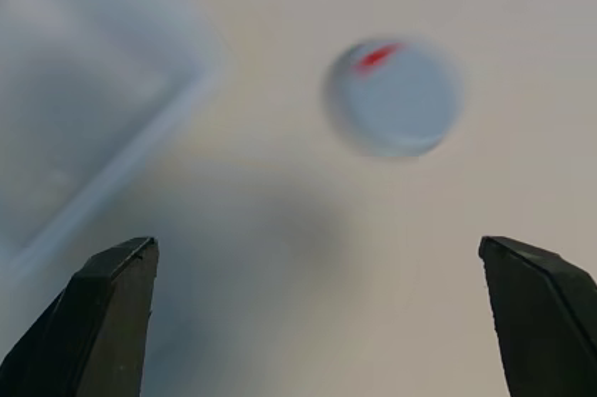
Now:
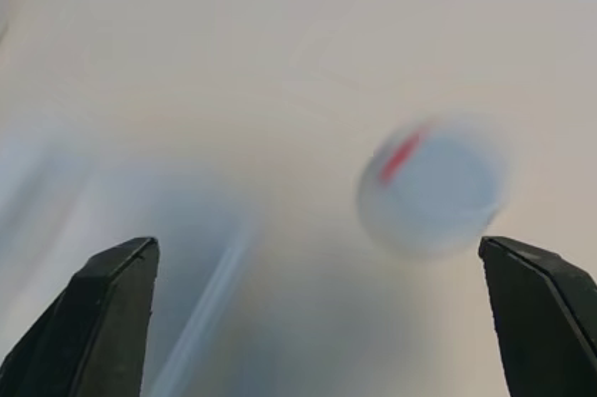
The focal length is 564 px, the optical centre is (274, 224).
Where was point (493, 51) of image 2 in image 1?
[481, 0]
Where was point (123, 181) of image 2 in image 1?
out of view
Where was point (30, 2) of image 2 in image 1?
out of view
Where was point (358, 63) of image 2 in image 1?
out of view
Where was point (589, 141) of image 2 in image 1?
[532, 111]
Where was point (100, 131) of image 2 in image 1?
out of view
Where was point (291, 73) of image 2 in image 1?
out of view
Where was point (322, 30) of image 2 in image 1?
out of view
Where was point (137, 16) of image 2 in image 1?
out of view
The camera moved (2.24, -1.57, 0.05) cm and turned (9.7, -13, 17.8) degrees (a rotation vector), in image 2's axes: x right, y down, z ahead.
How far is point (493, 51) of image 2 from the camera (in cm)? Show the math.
Same point in image 1: (481, 0)
Lens distortion: small
Corrected for the turn = (481, 0) rotated by (-9.7, 13, -17.8) degrees = (550, 14)
Parallax in x = 550 - 493 = 57 px
Pixels from centre = 550 - 274 = 276 px
Depth = (focal length * move right - pixels from centre * move ahead) / parallax = (564 * 2.24 - 276 * 0.05) / 57 = (1263.36 - 13.8) / 57 = 1249.56 / 57 = 21.9 cm
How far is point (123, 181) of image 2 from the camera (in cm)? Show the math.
Same point in image 1: out of view, so can't triangulate
Depth ~ 24.2 cm
